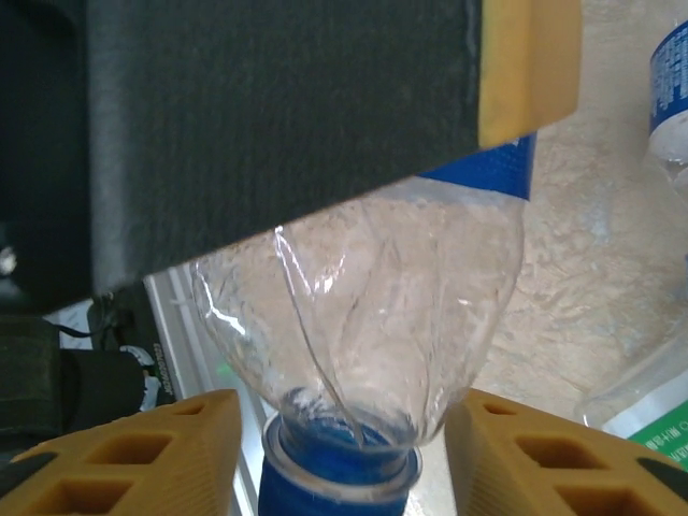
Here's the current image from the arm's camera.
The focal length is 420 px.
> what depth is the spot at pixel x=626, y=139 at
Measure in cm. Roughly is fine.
About 22 centimetres.
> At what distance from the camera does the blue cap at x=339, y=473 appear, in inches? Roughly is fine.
3 inches from the camera.
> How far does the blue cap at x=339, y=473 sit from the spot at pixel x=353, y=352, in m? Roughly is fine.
About 0.02 metres.
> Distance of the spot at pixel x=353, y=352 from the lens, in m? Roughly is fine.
Roughly 0.07 metres from the viewpoint.
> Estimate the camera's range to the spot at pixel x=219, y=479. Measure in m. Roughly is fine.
Looks like 0.08 metres.
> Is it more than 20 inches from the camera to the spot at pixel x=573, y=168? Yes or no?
no
